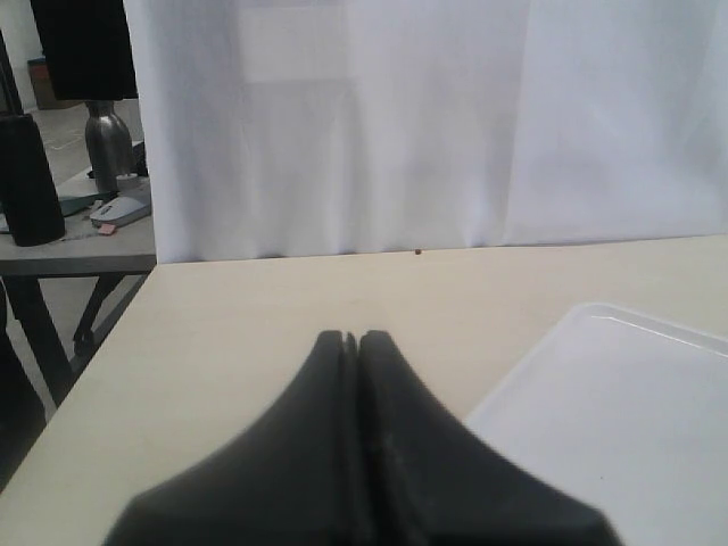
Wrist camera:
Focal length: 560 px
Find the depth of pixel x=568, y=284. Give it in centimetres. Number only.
59.4
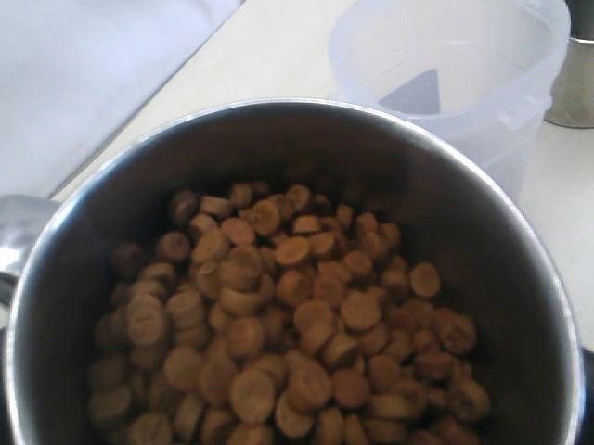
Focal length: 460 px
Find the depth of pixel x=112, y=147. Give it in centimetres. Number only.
46.4
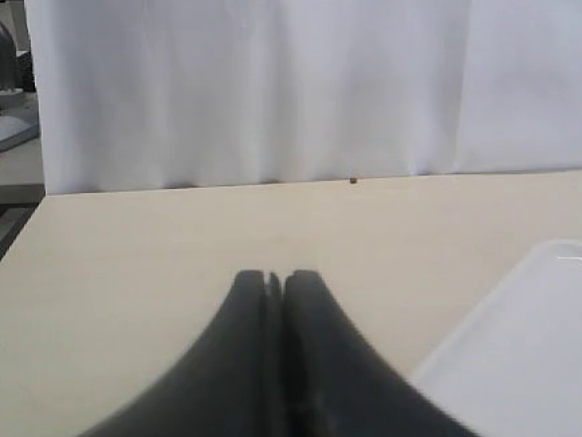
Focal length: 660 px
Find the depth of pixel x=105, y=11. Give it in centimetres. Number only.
60.8
